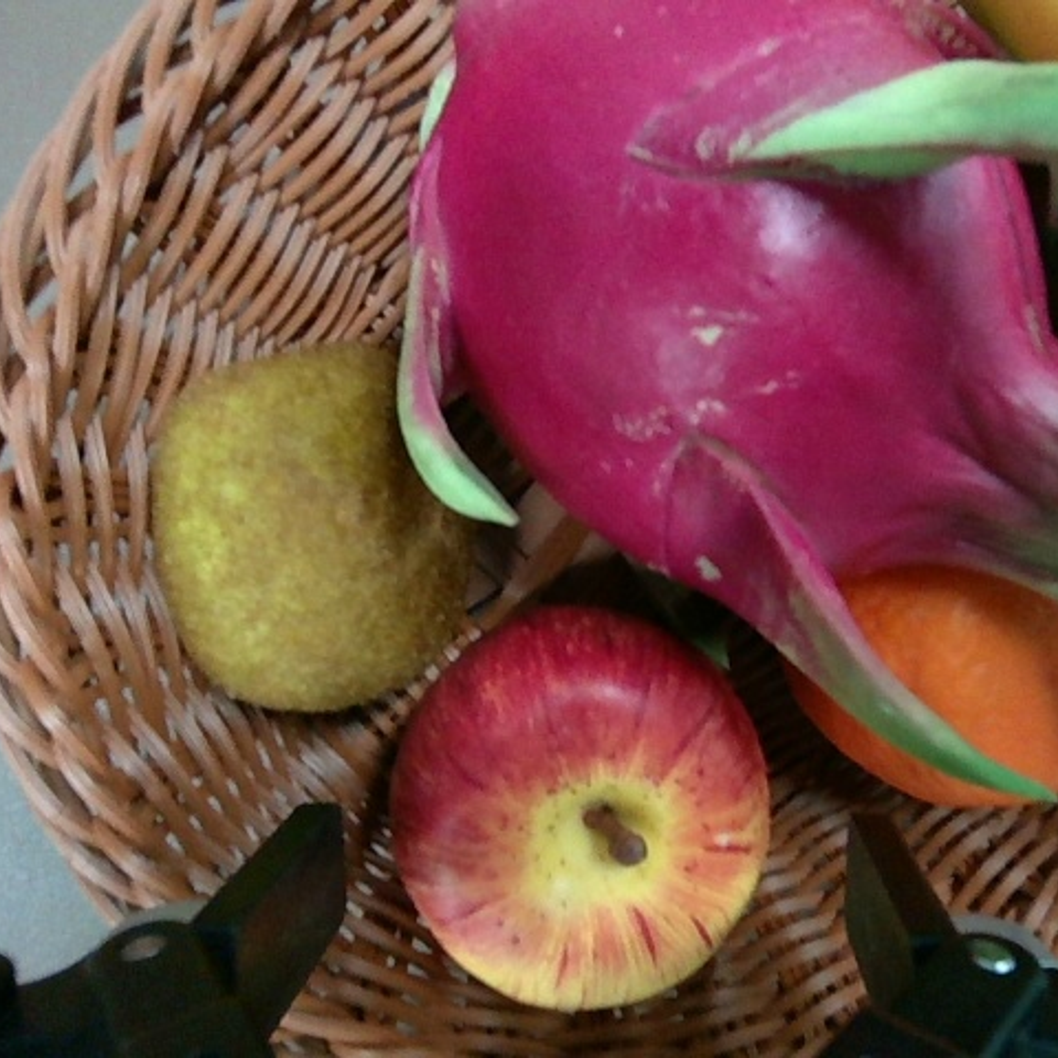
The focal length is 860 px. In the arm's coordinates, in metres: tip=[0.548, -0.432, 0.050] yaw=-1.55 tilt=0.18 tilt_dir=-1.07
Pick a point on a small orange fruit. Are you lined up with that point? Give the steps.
Small orange fruit: at (975, 686)
Where the gripper would land: (596, 861)
Offset right in the image ≈ 0.064 m
Offset up in the image ≈ 0.035 m
Image right, in the arm's axes = (cos(yaw), sin(yaw)) = (cos(-1.55), sin(-1.55)) = (0.021, -1.000)
Image up, in the arm's axes = (-sin(yaw), cos(yaw)) = (1.000, 0.021)
Move = offset right × image right + offset up × image up = 0.064 × (0.021, -1.000) + 0.035 × (1.000, 0.021) = (0.036, -0.063) m
Target = tip + move = (0.548, -0.432) + (0.036, -0.063) = (0.584, -0.495) m
Length of the move = √(0.036² + (-0.063)²) = 0.073 m
Lined up (within 0.02 m)? 0.073 ≥ 0.02, so no
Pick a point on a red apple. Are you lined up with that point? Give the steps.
Red apple: at (583, 805)
Where the gripper would land: (596, 861)
Offset right in the image ≈ -0.005 m
Offset up in the image ≈ 0.016 m
Image right, in the arm's axes = (cos(yaw), sin(yaw)) = (cos(-1.55), sin(-1.55)) = (0.021, -1.000)
Image up, in the arm's axes = (-sin(yaw), cos(yaw)) = (1.000, 0.021)
Move = offset right × image right + offset up × image up = -0.005 × (0.021, -1.000) + 0.016 × (1.000, 0.021) = (0.016, 0.005) m
Target = tip + move = (0.548, -0.432) + (0.016, 0.005) = (0.564, -0.427) m
Length of the move = √(0.016² + 0.005²) = 0.017 m
Lined up (within 0.02 m)? 0.017 < 0.02, so yes
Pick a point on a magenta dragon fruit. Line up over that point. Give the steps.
Magenta dragon fruit: at (754, 331)
Where the gripper would land: (596, 861)
Offset right in the image ≈ 0.016 m
Offset up in the image ≈ 0.089 m
Image right, in the arm's axes = (cos(yaw), sin(yaw)) = (cos(-1.55), sin(-1.55)) = (0.021, -1.000)
Image up, in the arm's axes = (-sin(yaw), cos(yaw)) = (1.000, 0.021)
Move = offset right × image right + offset up × image up = 0.016 × (0.021, -1.000) + 0.089 × (1.000, 0.021) = (0.089, -0.014) m
Target = tip + move = (0.548, -0.432) + (0.089, -0.014) = (0.637, -0.446) m
Length of the move = √(0.089² + (-0.014)²) = 0.090 m
Lined up already (within 0.02 m)? 0.090 ≥ 0.02, so no
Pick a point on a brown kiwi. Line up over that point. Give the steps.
Brown kiwi: at (303, 532)
Where the gripper would land: (596, 861)
Offset right in the image ≈ -0.050 m
Offset up in the image ≈ 0.064 m
Image right, in the arm's axes = (cos(yaw), sin(yaw)) = (cos(-1.55), sin(-1.55)) = (0.021, -1.000)
Image up, in the arm's axes = (-sin(yaw), cos(yaw)) = (1.000, 0.021)
Move = offset right × image right + offset up × image up = -0.050 × (0.021, -1.000) + 0.064 × (1.000, 0.021) = (0.063, 0.051) m
Target = tip + move = (0.548, -0.432) + (0.063, 0.051) = (0.611, -0.381) m
Length of the move = √(0.063² + 0.051²) = 0.081 m
Lined up already (within 0.02 m)? 0.081 ≥ 0.02, so no
